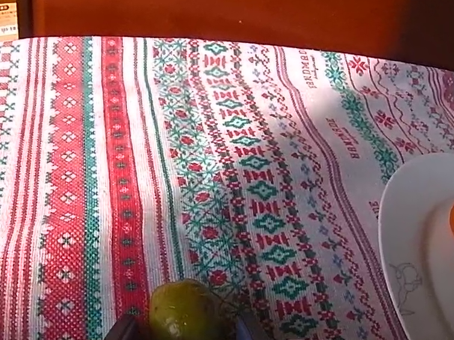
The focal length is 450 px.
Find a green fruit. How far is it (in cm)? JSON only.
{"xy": [187, 326], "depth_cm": 15.2}
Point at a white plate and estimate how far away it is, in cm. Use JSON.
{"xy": [445, 294], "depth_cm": 19.8}
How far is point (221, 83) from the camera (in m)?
0.28
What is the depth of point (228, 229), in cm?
20.8
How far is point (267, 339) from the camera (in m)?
0.11
